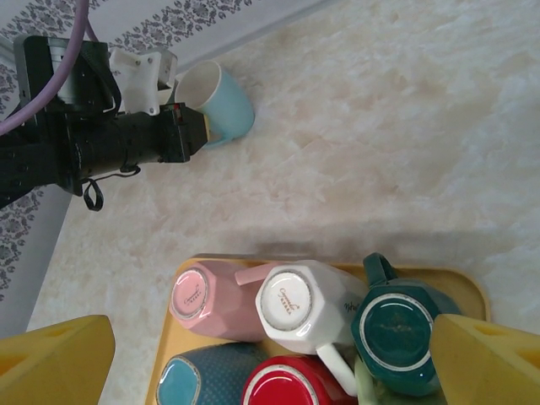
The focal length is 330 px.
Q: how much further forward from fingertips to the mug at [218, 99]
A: 41.3 centimeters
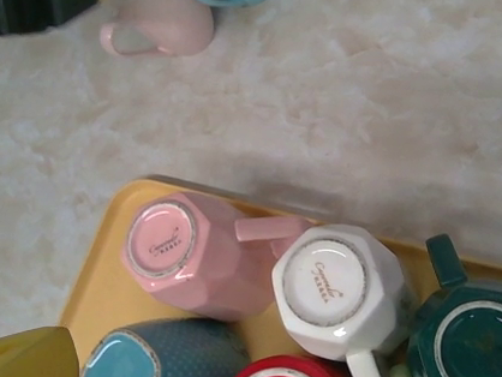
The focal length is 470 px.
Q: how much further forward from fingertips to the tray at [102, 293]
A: 25.3 centimeters
